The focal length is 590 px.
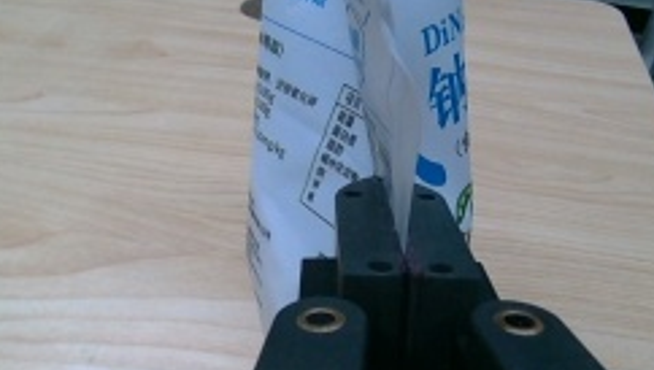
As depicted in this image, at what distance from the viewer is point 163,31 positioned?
1.279 ft

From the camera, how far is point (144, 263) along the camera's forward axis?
0.227 metres

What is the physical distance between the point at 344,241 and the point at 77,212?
19.5cm

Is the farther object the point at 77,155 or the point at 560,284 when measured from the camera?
the point at 77,155

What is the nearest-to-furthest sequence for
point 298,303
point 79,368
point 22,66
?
point 298,303, point 79,368, point 22,66

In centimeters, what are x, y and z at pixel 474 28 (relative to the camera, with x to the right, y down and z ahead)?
(10.1, -10.7, 40.4)

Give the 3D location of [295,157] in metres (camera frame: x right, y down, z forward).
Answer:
(-0.007, -0.006, 0.130)

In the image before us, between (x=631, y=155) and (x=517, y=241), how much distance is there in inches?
3.79

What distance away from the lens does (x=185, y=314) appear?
8.20 inches

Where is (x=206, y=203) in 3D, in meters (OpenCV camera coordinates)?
(-0.052, 0.008, 0.255)

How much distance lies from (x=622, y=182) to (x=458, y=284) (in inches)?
9.13

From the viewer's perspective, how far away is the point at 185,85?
335mm

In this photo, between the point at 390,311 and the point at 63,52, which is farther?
the point at 63,52

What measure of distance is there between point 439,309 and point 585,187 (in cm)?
21.9

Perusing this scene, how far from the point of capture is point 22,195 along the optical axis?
0.844ft

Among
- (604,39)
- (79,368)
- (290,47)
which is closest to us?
(290,47)

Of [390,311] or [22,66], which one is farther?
[22,66]

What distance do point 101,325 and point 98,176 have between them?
0.087m

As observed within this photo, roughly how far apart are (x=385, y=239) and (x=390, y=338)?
1.6 cm

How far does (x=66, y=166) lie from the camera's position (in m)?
0.275

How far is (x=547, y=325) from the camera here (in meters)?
0.071

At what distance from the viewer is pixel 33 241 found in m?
0.236

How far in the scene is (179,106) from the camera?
1.042ft
